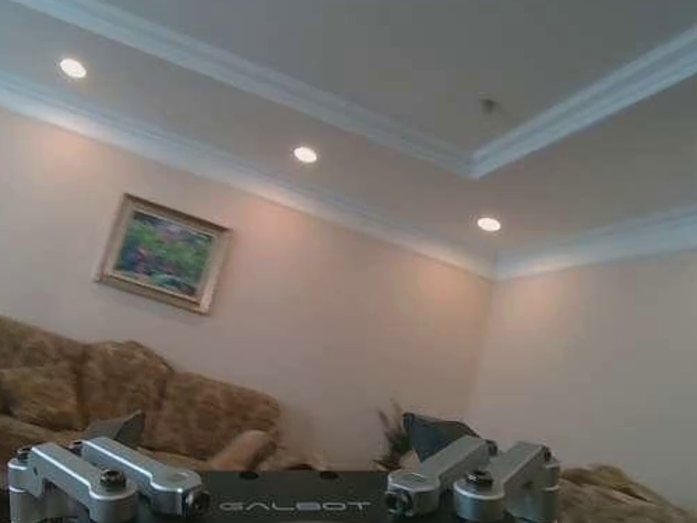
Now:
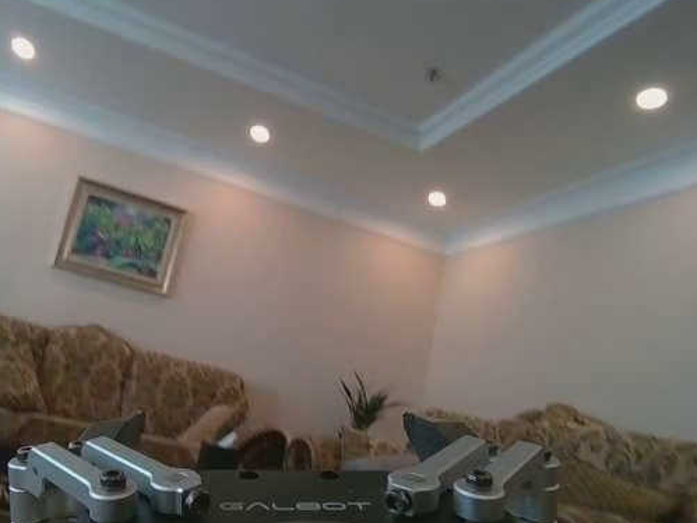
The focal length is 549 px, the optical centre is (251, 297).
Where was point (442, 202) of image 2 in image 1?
[494, 227]
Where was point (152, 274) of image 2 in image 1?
[192, 292]
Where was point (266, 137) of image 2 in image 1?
[312, 158]
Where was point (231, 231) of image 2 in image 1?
[273, 250]
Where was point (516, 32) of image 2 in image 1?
[581, 67]
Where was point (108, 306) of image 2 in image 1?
[147, 323]
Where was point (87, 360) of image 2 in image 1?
[123, 378]
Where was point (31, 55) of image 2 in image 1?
[81, 74]
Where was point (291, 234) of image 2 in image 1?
[334, 254]
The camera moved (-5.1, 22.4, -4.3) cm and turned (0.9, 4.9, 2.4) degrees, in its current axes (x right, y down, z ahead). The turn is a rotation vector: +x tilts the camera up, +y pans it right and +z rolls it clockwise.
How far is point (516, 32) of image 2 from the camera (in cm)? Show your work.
Match in image 1: (581, 67)
Lens distortion: small
With the camera's turn undone = (581, 67) rotated by (-0.9, -4.9, -2.4) degrees = (509, 75)
Parallax in y = 75 − 32 = 43 px
Pixels from centre = 75 − 297 = -222 px
Depth = (focal length × move down − pixels from centre × move ahead) ÷ parallax = (549 × 22.4 − (-222) × (-4.3)) ÷ 43 = (12297.6 − 954.6) ÷ 43 = 11343 ÷ 43 = 263.8 cm
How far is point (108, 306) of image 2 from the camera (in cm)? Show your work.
Match in image 1: (147, 323)
Lens distortion: small
With the camera's turn undone = (147, 323) rotated by (-0.9, -4.9, -2.4) degrees = (99, 338)
Parallax in y = 338 − 306 = 32 px
Pixels from centre = 338 − 297 = 41 px
Depth = (focal length × move down − pixels from centre × move ahead) ÷ parallax = (549 × 22.4 − 41 × (-4.3)) ÷ 32 = (12297.6 − (-176.3)) ÷ 32 = 12473.9 ÷ 32 = 389.8 cm
